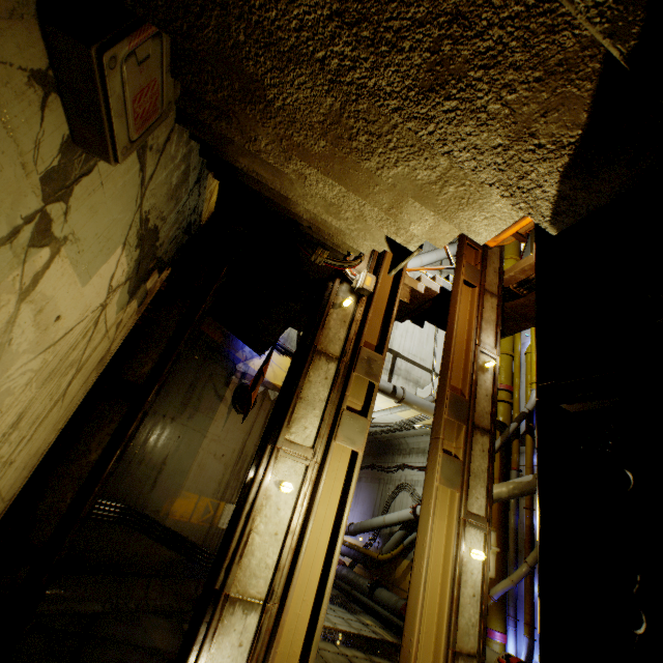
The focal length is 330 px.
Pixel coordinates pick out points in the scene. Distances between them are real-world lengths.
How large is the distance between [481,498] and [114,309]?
221 inches

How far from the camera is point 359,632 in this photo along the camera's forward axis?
373 inches

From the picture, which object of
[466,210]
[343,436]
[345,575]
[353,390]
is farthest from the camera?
[345,575]

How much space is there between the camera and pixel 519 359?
13.7m

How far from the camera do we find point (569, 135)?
1006 millimetres

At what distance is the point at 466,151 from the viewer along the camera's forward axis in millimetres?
1130

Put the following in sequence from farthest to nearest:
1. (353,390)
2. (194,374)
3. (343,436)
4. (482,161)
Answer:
(194,374)
(353,390)
(343,436)
(482,161)

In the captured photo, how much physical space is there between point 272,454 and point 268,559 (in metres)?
1.11

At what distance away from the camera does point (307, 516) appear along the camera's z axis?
406cm

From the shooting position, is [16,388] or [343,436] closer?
[16,388]

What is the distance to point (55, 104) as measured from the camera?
138 centimetres

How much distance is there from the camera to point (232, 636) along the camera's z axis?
3.36 m

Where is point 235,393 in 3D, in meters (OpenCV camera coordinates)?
(-2.51, 1.62, 8.70)

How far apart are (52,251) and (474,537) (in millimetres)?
5941

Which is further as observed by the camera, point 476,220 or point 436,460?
point 436,460

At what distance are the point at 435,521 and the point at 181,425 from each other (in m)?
5.58

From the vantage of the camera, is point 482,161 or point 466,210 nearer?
point 482,161

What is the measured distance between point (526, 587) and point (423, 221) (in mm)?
12275

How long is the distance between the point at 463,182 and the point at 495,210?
0.21m

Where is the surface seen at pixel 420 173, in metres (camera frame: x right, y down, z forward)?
(0.40, -0.71, 1.50)

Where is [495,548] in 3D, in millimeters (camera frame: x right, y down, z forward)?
(2500, 3304, 5047)

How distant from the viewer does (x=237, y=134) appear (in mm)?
2129

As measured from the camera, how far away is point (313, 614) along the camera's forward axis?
12.4 feet
